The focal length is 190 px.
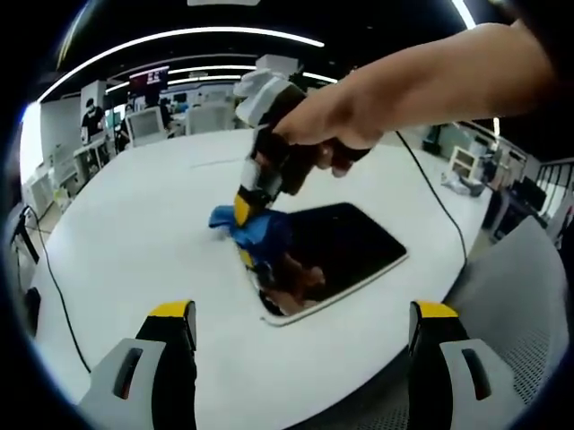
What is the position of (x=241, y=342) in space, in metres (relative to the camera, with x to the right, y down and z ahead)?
(-0.050, 0.111, 0.139)

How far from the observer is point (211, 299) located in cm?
17.1

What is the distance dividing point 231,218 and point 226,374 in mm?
187

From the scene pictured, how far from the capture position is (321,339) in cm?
15.1

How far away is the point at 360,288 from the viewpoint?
0.204 m

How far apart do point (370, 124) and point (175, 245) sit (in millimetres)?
273

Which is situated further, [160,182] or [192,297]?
[160,182]

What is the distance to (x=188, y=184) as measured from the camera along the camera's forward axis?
37.7 cm

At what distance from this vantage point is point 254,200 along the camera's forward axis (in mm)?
212

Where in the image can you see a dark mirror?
(350, 246)

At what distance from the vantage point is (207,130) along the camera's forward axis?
1.756m

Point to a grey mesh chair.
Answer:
[525, 300]

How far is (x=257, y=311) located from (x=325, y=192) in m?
0.295

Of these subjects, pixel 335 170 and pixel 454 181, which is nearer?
pixel 335 170

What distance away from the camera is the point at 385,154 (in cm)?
88.3

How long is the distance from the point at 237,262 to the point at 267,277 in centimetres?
4.5

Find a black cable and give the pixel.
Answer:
[56, 286]

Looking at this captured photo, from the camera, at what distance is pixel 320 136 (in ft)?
0.511

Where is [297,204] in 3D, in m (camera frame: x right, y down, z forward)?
(-0.001, -0.026, 0.348)

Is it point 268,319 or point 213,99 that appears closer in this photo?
point 268,319

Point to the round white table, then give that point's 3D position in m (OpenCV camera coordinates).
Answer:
(143,233), at (-0.248, 0.023, 0.232)

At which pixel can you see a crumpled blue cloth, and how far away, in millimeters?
(256, 235), 217 millimeters
